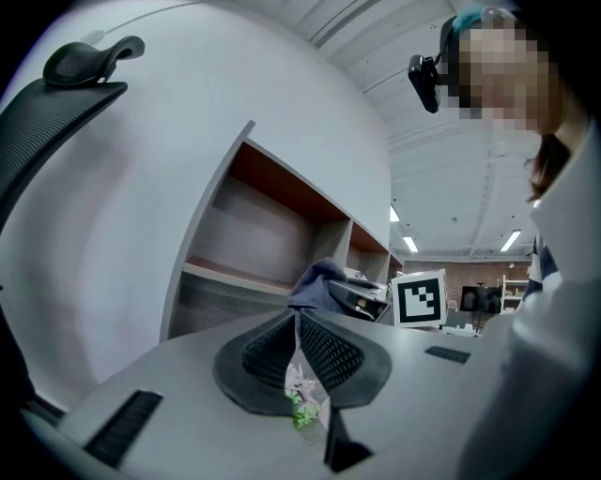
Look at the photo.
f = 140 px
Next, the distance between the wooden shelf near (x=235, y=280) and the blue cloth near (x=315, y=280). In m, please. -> 0.143
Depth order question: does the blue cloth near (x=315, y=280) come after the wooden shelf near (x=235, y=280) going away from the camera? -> yes
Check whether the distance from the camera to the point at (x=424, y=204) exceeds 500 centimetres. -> no
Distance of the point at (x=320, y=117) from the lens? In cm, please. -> 51.8
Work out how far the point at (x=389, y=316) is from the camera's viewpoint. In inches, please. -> 6.1
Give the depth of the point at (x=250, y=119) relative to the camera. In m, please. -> 0.337
